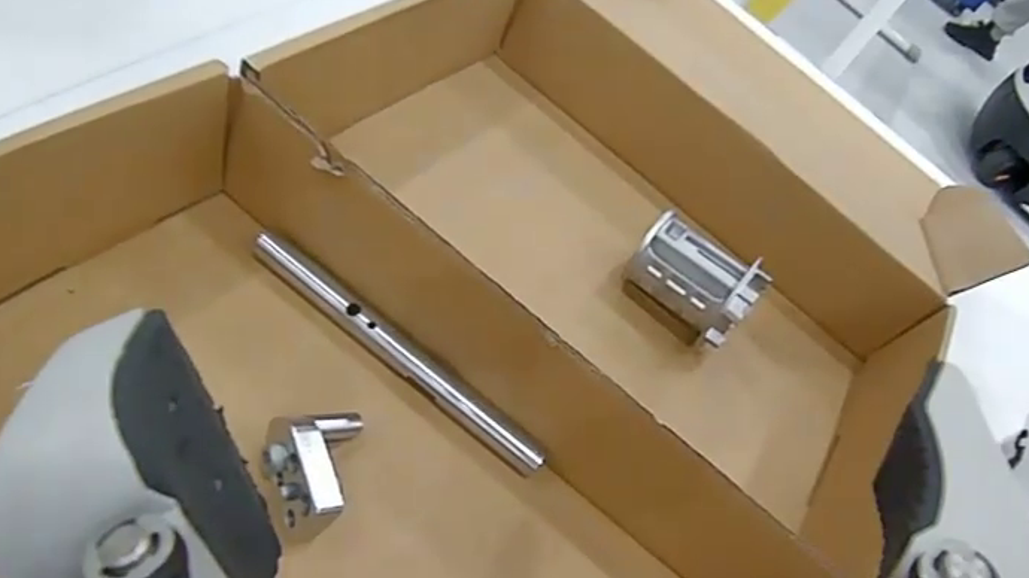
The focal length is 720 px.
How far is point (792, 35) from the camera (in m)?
2.251
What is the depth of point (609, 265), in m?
0.392
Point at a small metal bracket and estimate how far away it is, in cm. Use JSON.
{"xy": [307, 465], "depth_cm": 23.9}
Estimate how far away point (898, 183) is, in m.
0.580
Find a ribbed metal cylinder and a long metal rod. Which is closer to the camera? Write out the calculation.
Ribbed metal cylinder: pixel (695, 277), depth ≈ 35.7 cm
Long metal rod: pixel (398, 352), depth ≈ 29.5 cm
Depths: 29.5 < 35.7
Closer to the camera: long metal rod
